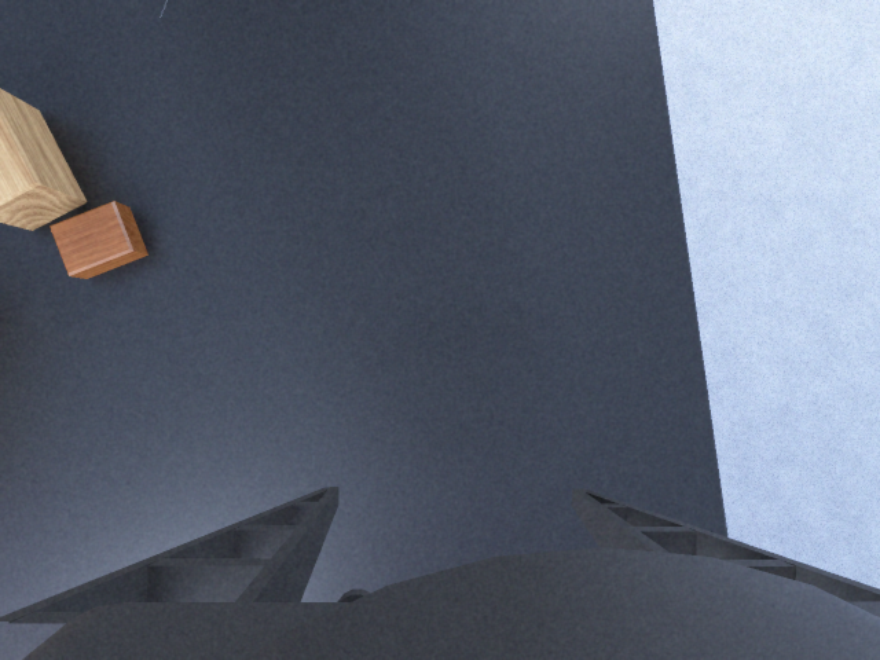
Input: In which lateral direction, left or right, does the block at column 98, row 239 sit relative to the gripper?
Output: Left
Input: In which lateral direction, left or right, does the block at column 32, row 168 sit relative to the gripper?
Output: Left
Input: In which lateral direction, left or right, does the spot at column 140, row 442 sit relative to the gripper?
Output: Left
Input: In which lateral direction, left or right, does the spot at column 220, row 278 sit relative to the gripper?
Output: Left
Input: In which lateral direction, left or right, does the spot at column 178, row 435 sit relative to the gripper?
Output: Left
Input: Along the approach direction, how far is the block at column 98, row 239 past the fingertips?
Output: 10.7cm
